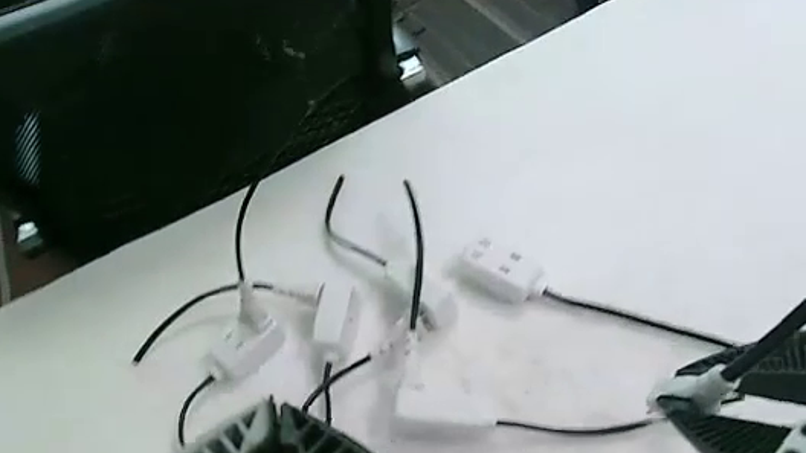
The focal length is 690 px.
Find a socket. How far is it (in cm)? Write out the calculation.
Location: (502, 269)
Opposite edges: (460, 255), (543, 291)
Size in the image = √((543 − 460)² + (291 − 255)²) = 90 px
True size ≈ 5.6 cm
Depth = focal length × true size ÷ size in the image = 690 × 5.6 ÷ 90 = 42.9 cm
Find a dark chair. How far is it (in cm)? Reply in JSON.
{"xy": [167, 66], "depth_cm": 61.9}
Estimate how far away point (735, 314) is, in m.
0.396
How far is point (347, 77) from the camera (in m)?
0.719
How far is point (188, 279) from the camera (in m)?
0.529
